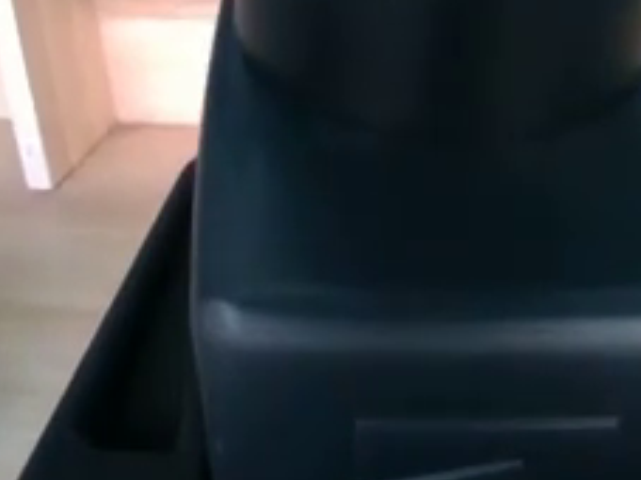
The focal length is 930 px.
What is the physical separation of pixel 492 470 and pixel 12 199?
59.3 cm

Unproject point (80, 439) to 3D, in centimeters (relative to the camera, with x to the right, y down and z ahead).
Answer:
(-2.0, 1.7, 8.0)

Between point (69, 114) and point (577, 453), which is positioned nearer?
point (577, 453)

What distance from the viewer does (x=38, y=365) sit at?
1.514 ft

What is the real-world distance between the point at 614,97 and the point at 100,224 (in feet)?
1.740

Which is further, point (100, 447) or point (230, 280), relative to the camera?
point (100, 447)

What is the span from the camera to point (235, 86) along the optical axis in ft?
0.243

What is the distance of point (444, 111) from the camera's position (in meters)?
0.067

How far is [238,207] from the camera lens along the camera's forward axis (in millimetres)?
64

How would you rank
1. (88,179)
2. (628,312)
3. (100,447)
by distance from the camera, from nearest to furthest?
(628,312)
(100,447)
(88,179)

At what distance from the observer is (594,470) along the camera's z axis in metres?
0.065

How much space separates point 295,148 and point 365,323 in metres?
0.016

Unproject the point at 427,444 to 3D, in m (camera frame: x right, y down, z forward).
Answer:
(0.007, 0.014, 0.064)

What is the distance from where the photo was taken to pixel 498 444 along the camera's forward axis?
6.4 centimetres

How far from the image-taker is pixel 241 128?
2.76 inches

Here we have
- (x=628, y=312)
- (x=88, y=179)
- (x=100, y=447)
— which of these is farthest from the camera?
(x=88, y=179)

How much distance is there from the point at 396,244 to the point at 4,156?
65.6cm

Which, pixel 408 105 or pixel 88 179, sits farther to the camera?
pixel 88 179

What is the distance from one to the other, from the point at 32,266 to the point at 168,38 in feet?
0.651

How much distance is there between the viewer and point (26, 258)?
0.551 m

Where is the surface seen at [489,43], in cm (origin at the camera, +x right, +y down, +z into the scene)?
(1.2, -1.4, 6.4)

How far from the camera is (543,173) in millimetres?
66
